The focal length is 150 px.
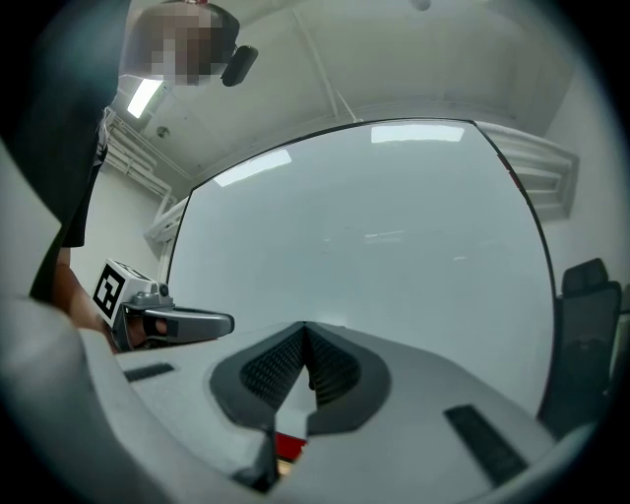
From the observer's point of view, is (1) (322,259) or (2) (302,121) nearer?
(1) (322,259)

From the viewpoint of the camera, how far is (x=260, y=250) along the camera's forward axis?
348 millimetres

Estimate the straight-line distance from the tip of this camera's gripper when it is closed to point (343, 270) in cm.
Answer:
18.0

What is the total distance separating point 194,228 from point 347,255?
1.858 feet

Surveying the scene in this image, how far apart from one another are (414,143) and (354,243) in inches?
13.67

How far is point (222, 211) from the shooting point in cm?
45.0

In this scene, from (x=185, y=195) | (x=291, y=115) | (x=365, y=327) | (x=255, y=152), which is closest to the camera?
(x=365, y=327)

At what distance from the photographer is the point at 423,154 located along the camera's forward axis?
0.292 m

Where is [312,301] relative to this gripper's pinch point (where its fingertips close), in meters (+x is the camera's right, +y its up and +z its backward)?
(0.007, -0.043, -0.165)

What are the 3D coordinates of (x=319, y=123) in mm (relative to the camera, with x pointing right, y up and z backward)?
(87, 1649, -1582)

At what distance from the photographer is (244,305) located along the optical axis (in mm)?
315

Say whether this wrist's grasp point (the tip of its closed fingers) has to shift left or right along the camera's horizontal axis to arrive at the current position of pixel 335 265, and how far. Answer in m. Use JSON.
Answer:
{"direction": "right", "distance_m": 0.050}

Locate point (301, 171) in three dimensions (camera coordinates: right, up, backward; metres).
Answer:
(-0.031, 0.222, -0.389)

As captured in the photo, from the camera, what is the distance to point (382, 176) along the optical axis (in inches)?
12.14

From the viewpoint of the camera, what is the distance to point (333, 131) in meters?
0.411

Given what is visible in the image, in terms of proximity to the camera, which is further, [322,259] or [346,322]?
[322,259]

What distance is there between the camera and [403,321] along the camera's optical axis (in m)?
0.214

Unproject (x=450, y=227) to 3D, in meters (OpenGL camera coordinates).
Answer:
(0.272, 0.045, -0.230)

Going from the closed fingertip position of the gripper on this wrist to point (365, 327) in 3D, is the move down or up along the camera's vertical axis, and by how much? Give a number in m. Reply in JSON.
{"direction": "down", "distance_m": 0.077}

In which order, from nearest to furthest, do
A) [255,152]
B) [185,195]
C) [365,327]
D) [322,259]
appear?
[365,327]
[322,259]
[255,152]
[185,195]

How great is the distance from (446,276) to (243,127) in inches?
99.36

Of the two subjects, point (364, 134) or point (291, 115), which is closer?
point (364, 134)

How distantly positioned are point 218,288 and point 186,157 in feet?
9.528

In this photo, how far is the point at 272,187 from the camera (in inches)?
15.98

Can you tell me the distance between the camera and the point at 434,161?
10.91 inches

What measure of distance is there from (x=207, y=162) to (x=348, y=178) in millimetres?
2846

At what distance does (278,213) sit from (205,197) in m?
0.417
